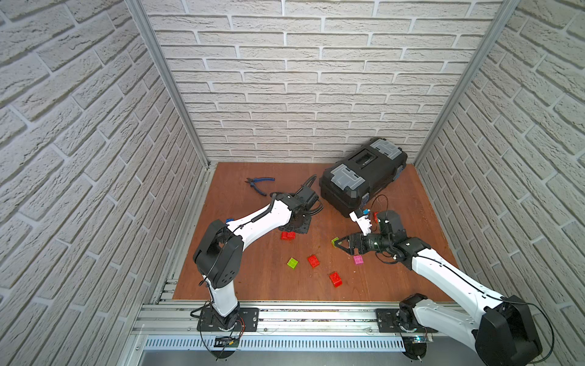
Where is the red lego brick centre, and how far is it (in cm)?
(313, 260), 87.8 cm
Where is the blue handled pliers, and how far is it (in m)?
(252, 182), 1.125 m
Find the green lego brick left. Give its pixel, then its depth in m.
(292, 263), 0.868 m
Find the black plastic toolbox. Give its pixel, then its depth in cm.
(345, 186), 90.5 cm
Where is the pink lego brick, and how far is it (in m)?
(358, 259), 0.881 m
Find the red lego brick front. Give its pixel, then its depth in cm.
(336, 279), 83.2 cm
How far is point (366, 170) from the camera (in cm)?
97.1
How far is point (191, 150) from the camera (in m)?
1.117
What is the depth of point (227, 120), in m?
1.064
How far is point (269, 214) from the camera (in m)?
0.566
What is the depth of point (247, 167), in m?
1.218
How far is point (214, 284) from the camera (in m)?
0.471
